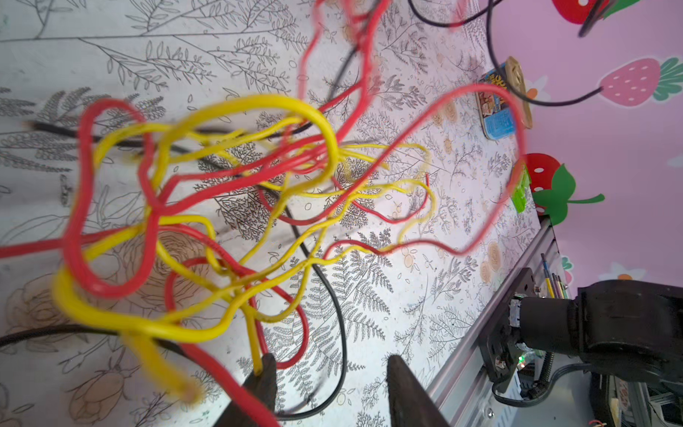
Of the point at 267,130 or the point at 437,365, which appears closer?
the point at 267,130

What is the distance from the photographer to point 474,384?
27.8 cm

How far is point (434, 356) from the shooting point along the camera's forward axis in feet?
0.800

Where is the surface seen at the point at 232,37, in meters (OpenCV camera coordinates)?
(-0.073, -0.109, 0.168)

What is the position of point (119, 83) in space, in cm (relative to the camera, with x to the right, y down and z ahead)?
(-11.3, -6.2, 12.5)

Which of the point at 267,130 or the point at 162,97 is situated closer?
the point at 162,97

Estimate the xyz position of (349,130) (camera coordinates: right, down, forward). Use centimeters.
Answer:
(0.6, -6.6, 21.8)

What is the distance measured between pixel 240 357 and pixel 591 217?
0.668 meters

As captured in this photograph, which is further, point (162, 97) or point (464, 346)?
point (464, 346)

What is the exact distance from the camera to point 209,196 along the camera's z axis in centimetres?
13.7

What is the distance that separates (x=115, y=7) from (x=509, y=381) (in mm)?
472

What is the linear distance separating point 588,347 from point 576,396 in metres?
0.341

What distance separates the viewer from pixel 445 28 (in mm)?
382

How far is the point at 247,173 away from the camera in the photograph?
15.8 centimetres

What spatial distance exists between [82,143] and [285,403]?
6.60 inches

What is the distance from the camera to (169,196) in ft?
0.424

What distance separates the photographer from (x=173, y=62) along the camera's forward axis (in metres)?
0.143

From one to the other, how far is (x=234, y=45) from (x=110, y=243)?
136 millimetres

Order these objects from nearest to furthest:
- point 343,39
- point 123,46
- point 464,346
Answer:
point 123,46 → point 343,39 → point 464,346

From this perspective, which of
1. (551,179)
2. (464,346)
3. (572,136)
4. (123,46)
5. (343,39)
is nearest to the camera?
(123,46)

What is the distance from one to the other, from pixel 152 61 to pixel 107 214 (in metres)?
0.081

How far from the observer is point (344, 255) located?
0.639 ft

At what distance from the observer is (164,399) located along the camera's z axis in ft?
0.372
